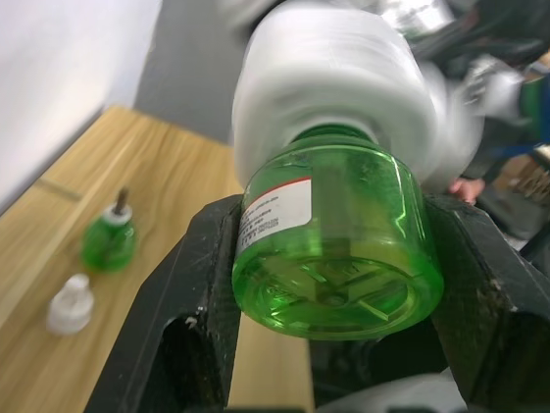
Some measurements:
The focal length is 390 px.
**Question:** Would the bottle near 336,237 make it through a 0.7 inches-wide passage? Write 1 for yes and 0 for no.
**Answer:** 0

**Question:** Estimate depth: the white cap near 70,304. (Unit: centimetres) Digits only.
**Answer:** 26.1

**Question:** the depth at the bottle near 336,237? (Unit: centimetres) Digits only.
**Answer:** 6.4

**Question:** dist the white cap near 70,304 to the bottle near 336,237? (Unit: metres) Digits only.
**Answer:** 0.267

